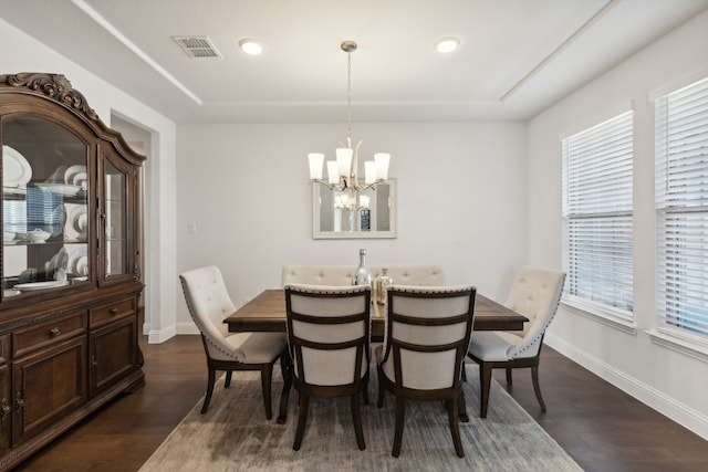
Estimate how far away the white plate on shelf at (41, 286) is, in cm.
192.4
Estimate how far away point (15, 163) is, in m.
1.840
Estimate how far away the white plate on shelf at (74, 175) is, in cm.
217.8
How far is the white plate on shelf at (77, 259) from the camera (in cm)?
219.5
